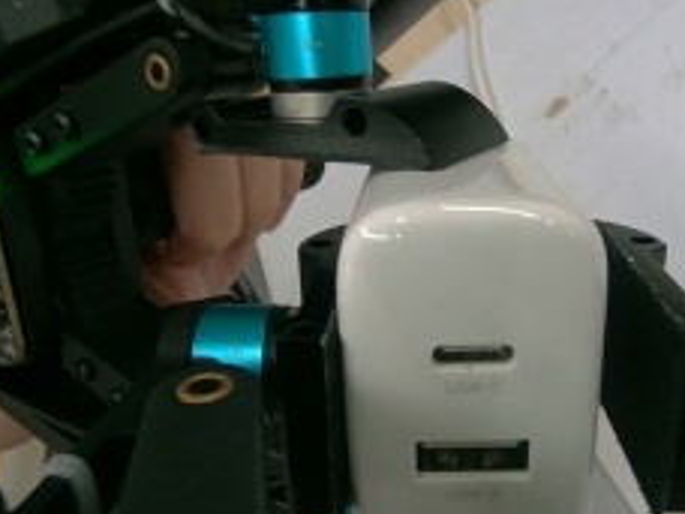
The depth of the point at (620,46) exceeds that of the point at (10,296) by 22.6 cm.
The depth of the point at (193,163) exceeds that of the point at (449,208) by 8.4 cm.
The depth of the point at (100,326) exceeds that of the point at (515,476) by 5.7 cm.
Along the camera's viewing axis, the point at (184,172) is 15.7 cm out.
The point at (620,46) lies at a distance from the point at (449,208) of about 34.7 cm.
